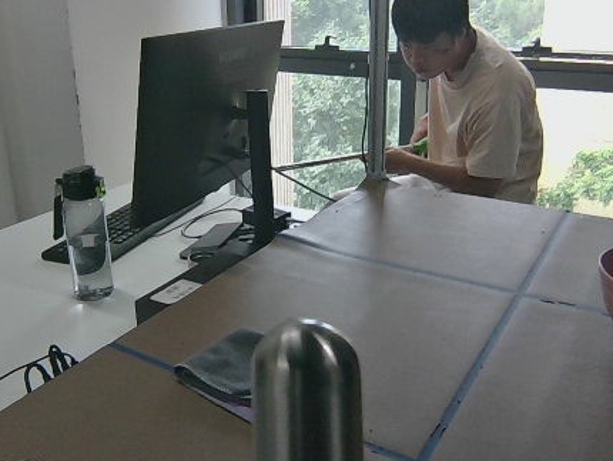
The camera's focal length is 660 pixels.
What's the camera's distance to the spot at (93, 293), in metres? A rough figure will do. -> The spot at (93, 293) sits about 1.15 metres away.
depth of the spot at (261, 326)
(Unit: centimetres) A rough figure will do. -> That's 87 centimetres.
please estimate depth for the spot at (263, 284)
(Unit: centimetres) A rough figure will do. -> Approximately 99 centimetres.
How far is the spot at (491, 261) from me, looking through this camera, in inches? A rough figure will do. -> Looks like 42 inches.
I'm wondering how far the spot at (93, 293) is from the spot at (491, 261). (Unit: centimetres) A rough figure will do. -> Estimated: 67 centimetres.
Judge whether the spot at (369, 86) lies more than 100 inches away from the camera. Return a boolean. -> False
